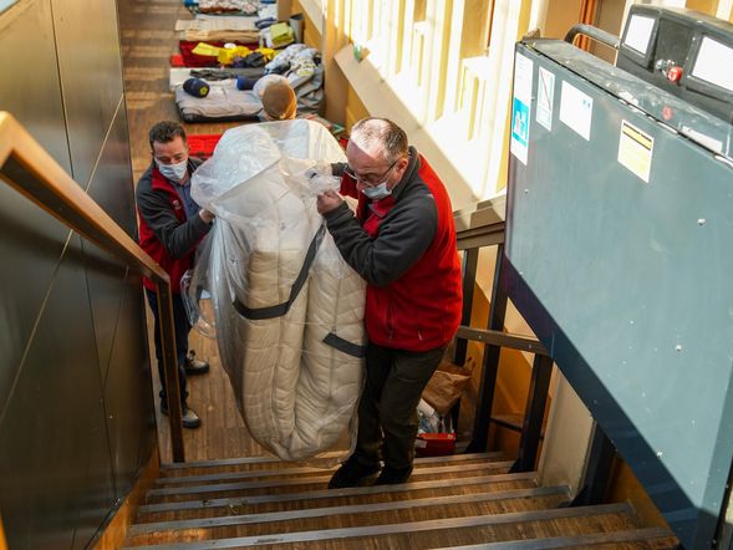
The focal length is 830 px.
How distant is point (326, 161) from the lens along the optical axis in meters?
3.26

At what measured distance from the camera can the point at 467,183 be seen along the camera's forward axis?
4995mm

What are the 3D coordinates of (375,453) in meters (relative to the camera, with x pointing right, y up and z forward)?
(0.04, -0.75, 3.48)

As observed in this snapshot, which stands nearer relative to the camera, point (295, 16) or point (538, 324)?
point (538, 324)

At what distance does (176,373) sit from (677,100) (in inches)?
104

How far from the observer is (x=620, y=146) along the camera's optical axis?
193cm

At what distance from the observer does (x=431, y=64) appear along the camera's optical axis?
238 inches

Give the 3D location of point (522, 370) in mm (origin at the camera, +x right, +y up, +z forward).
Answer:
(821, -502, 4392)

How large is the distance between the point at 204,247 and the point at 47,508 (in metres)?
1.74

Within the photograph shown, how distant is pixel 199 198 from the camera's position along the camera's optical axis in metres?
3.15

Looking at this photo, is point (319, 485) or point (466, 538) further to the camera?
point (319, 485)

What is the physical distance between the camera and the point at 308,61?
928 centimetres

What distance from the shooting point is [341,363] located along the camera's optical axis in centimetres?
314

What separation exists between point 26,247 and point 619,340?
1.41 m

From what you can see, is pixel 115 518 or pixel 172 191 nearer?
pixel 115 518

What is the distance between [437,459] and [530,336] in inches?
31.4

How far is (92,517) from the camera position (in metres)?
2.35

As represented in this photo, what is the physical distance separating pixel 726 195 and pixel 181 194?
8.37 feet

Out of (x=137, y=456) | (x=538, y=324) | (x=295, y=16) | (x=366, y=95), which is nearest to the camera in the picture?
(x=538, y=324)

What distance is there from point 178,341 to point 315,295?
141cm

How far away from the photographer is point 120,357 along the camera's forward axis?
3.08m

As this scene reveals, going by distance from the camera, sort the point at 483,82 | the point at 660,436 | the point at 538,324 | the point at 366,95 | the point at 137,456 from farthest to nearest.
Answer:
the point at 366,95
the point at 483,82
the point at 137,456
the point at 538,324
the point at 660,436

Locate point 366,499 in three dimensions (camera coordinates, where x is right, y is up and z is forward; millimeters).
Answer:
(0, -896, 3326)
